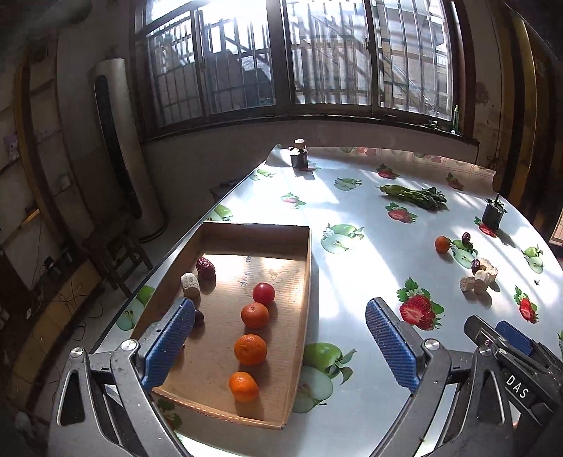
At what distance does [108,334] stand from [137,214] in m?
1.739

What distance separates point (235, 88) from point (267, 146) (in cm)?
59.8

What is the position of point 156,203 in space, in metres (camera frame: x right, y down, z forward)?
(-1.180, -0.322, 1.790)

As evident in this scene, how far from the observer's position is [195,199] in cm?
183.4

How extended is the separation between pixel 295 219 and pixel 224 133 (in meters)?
1.274

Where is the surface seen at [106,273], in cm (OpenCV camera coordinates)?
(-132.1, 27.6, 123.1)

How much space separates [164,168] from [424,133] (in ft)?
6.797

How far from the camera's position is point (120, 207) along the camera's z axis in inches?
61.10

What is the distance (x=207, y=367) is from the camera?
0.211m

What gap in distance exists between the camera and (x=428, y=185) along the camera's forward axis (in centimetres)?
55.8

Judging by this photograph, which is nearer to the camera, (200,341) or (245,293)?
(200,341)

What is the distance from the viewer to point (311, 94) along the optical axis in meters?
1.230

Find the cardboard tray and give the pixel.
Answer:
[305,281]

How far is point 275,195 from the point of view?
1.814ft

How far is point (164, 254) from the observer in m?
1.599

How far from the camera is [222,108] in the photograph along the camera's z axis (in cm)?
149.4

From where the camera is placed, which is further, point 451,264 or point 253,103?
point 253,103
